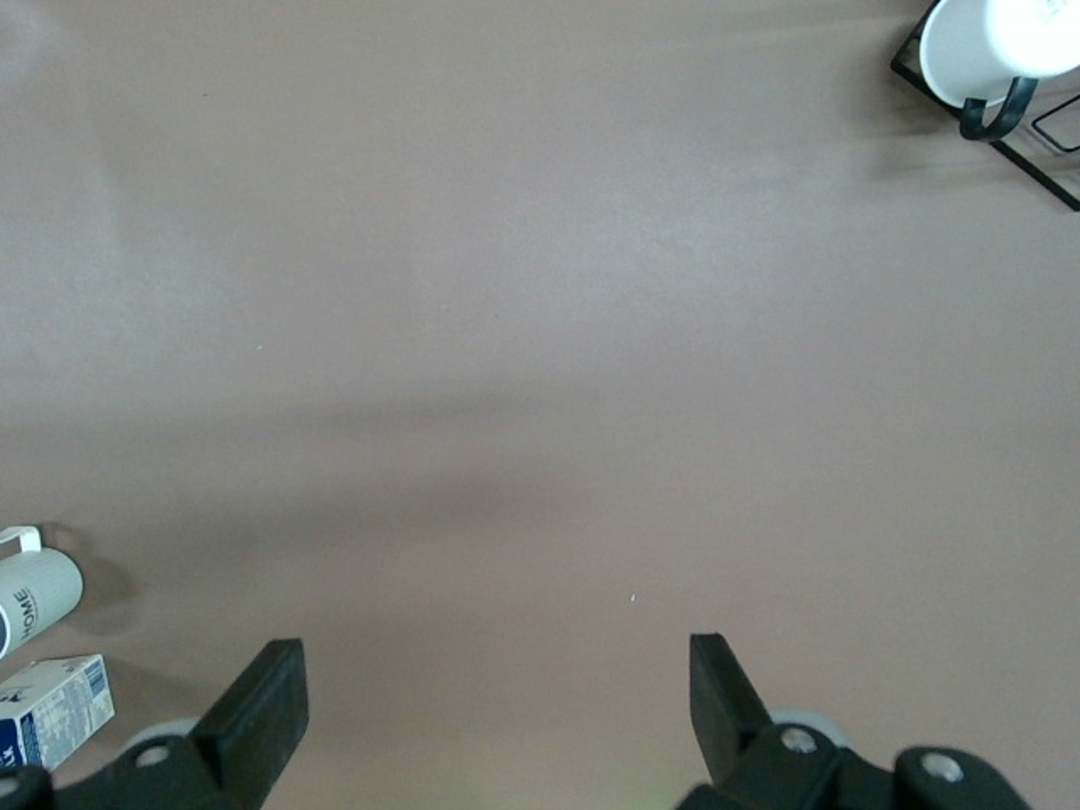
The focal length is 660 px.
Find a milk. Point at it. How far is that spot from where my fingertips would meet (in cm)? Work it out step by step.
Where the fingertips would meet: at (501, 645), depth ≈ 16.4 cm
Milk: at (51, 709), depth ≈ 59.8 cm
Forward = object depth − fingertip depth = 59.8 − 16.4 = 43.4 cm
Right of the fingertips ≈ -44.4 cm
Down from the fingertips ≈ 21.9 cm
Total distance = √(forward² + right² + down²) = √(43.4² + (-44.4)² + 21.9²) = 65.8 cm
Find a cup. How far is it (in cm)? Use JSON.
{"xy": [32, 593], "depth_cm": 59.6}
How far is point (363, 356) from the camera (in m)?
0.620
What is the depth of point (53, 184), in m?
0.600
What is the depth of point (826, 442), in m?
0.624
